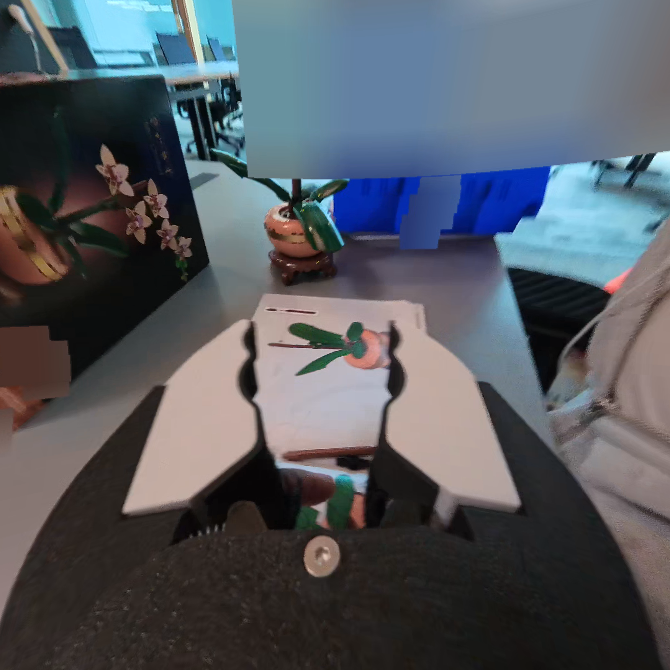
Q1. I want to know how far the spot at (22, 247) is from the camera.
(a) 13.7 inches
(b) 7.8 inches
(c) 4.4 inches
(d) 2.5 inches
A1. b

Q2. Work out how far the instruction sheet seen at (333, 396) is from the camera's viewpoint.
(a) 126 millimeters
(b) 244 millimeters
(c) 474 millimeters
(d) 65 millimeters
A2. b

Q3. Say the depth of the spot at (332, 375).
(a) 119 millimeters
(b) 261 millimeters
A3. b

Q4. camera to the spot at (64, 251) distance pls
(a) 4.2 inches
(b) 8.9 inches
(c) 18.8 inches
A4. b

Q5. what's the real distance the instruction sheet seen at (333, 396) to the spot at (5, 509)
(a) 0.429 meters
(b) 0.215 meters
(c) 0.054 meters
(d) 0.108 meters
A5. b

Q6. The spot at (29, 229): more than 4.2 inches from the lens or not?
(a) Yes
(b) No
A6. a

